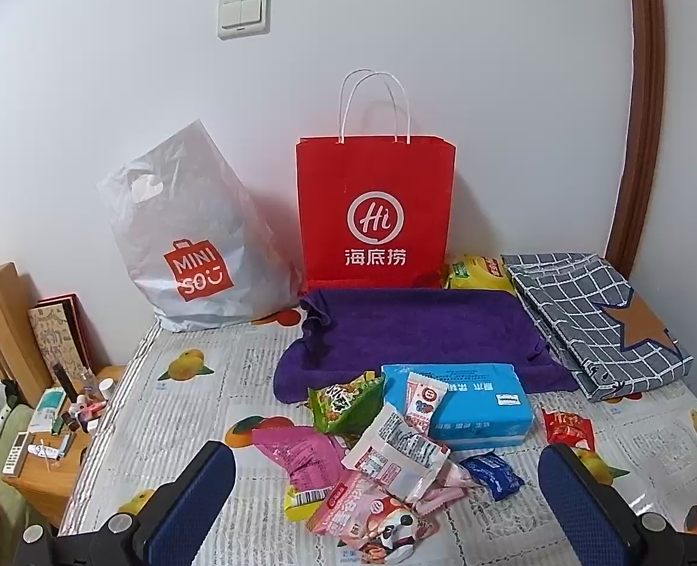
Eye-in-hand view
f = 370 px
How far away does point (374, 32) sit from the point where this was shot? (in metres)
0.515 metres
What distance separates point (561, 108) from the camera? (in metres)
0.573 metres
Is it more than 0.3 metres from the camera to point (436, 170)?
Yes
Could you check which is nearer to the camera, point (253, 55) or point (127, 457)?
Point (127, 457)
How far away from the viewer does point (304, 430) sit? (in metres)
0.315 metres
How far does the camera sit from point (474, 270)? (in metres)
0.623 metres
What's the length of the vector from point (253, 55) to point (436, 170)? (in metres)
0.369 metres
